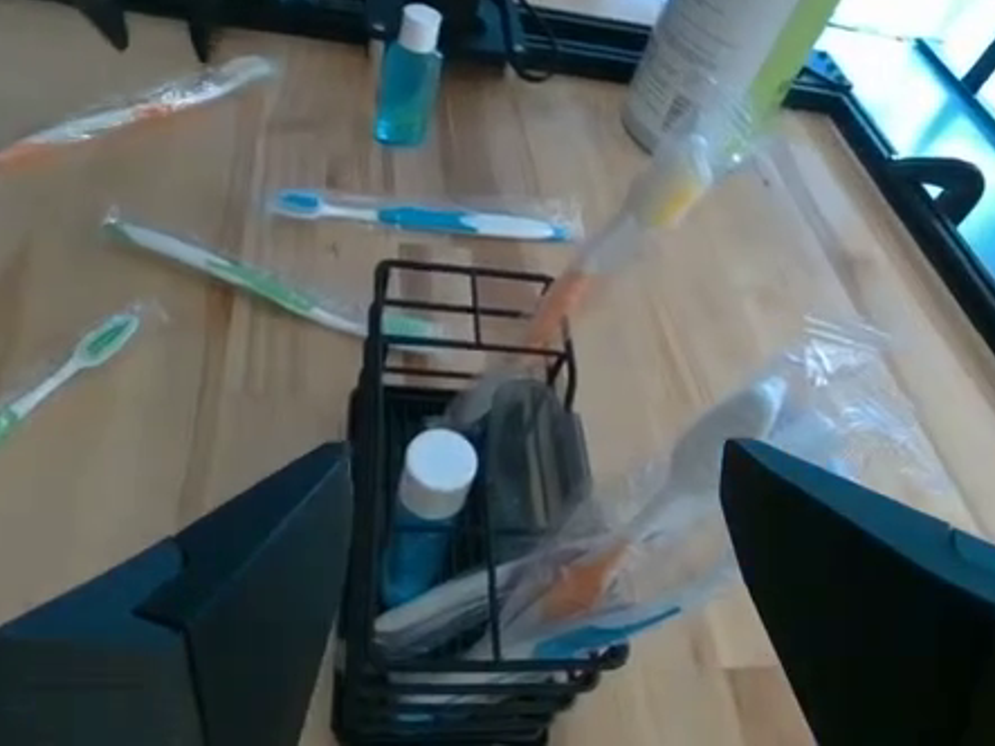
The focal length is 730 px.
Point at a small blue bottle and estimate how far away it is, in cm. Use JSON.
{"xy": [409, 59], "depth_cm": 44.8}
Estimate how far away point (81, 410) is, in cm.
32.2
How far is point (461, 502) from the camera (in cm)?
23.3
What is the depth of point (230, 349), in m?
0.360
